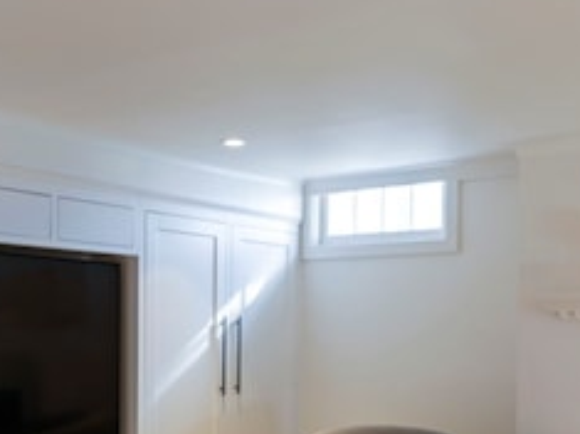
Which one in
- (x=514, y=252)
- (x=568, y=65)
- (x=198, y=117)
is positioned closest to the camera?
(x=568, y=65)

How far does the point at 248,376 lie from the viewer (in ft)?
18.3

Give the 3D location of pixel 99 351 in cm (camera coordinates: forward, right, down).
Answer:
(471, -104, 75)

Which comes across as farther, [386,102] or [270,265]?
[270,265]

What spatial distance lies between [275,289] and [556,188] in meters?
2.01

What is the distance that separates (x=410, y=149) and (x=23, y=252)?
2169 millimetres

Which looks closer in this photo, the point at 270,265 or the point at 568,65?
the point at 568,65

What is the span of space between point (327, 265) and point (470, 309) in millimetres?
1113

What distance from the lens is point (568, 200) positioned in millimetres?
4686

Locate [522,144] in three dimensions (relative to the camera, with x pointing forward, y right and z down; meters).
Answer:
(4.79, 1.26, -0.38)

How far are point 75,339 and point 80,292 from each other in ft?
0.83

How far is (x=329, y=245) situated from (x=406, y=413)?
1265 mm

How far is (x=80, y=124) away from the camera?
439cm

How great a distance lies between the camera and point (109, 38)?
3.14m

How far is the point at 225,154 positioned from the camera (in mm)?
5027

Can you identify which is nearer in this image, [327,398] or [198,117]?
[198,117]

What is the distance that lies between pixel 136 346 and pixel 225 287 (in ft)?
2.71

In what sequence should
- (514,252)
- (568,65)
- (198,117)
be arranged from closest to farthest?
(568,65)
(198,117)
(514,252)

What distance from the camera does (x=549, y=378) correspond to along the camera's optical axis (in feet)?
15.2

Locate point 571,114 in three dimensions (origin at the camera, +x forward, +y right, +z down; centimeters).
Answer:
(417, 133, -47)

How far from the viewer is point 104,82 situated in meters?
3.66

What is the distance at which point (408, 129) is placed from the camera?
14.6 ft

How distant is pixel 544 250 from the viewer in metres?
4.74
